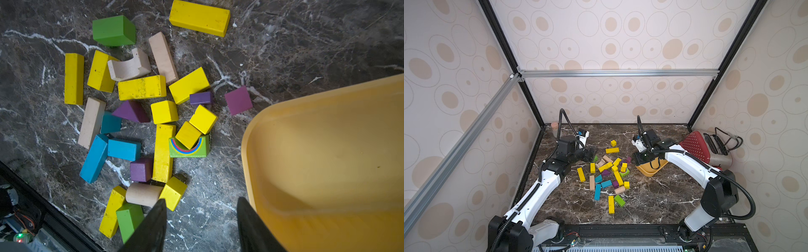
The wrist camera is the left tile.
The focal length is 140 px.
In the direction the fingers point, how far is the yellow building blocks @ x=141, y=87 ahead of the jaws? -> 16.7 centimeters
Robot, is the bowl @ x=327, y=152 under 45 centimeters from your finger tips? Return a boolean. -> true
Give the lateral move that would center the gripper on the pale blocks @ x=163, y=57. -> left: 6.3 centimeters
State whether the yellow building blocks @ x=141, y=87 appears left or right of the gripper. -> left
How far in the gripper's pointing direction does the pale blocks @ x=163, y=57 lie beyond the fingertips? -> 18.6 centimeters
